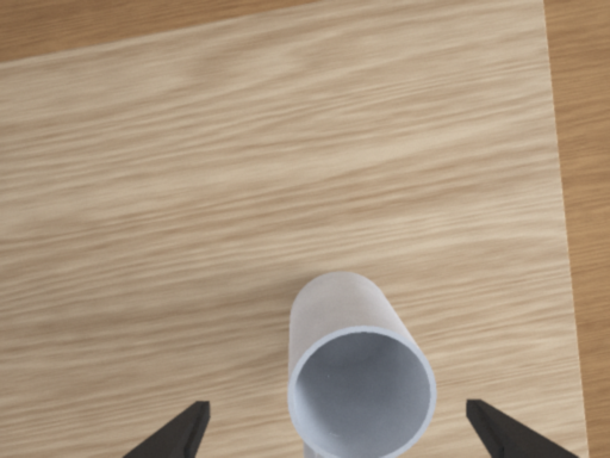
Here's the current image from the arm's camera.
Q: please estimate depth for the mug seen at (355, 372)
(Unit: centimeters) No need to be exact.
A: 32
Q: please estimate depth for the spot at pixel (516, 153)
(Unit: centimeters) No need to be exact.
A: 32
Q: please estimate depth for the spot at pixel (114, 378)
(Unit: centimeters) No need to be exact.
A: 33
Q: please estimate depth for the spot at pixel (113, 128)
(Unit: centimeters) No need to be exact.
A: 31
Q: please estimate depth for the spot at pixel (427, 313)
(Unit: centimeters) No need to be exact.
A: 33
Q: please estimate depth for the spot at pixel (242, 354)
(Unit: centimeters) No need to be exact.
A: 33
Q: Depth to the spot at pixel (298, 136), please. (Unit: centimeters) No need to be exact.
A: 31
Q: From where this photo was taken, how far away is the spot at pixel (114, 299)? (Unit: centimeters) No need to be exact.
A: 33
